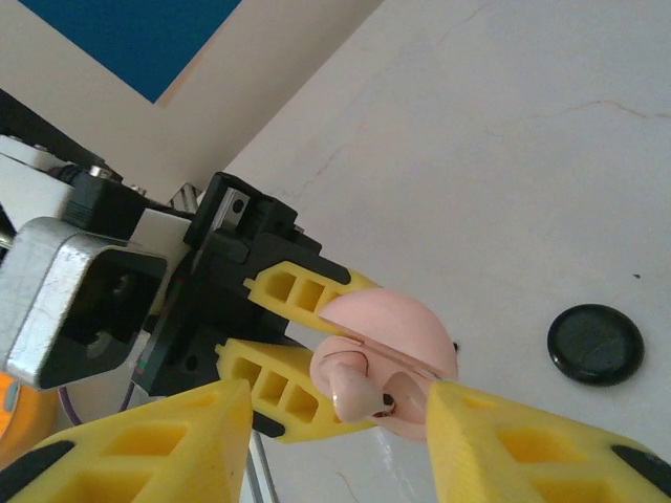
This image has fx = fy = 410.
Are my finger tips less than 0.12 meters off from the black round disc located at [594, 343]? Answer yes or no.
no
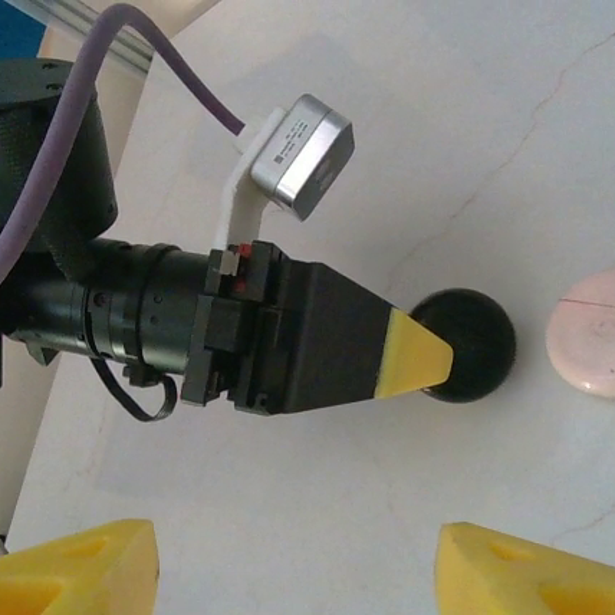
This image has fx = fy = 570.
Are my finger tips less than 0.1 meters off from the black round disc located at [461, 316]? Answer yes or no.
no
